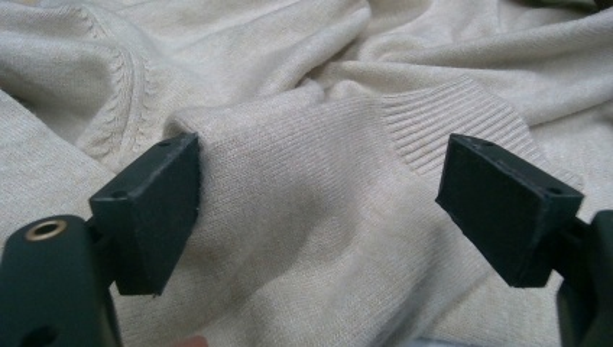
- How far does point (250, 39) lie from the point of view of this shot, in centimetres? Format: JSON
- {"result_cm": 21.9}
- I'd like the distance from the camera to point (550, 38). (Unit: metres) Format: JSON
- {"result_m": 0.200}
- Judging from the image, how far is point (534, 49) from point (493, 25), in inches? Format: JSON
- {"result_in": 2.1}
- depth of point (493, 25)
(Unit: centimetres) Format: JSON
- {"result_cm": 24.3}
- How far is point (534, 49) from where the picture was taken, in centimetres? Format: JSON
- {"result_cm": 20.3}
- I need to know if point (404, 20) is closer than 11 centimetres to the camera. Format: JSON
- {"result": false}
